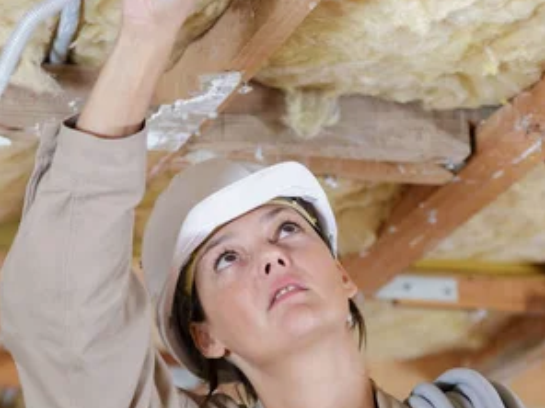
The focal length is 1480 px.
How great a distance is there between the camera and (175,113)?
2614 millimetres

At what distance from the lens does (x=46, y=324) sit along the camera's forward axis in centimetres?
163

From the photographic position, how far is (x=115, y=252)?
1612mm

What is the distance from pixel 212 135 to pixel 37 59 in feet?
1.25

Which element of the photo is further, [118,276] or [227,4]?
[227,4]

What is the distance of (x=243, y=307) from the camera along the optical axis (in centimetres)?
191

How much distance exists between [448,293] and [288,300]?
1805 millimetres

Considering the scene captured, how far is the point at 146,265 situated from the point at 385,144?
855 mm

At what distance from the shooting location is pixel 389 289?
3.61 meters

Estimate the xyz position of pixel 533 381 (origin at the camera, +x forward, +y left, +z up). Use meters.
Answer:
(4.49, -0.79, -0.54)

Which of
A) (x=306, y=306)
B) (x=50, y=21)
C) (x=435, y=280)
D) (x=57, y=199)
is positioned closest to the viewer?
(x=57, y=199)

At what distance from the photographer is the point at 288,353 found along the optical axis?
6.24 ft

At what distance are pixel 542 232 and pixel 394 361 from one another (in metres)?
1.02

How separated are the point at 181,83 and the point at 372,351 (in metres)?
1.90

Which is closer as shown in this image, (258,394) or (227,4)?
(258,394)

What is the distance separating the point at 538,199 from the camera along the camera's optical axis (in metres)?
3.30

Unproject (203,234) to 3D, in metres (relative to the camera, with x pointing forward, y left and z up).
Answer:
(1.98, 0.09, -0.04)

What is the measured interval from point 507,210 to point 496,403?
155 cm

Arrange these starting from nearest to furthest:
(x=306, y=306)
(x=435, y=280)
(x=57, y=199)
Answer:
(x=57, y=199), (x=306, y=306), (x=435, y=280)

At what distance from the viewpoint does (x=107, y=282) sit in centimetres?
162

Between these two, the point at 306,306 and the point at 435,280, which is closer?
the point at 306,306

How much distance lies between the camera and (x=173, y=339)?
2.07 metres

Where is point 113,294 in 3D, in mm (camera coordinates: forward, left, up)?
(1620, 175, -100)
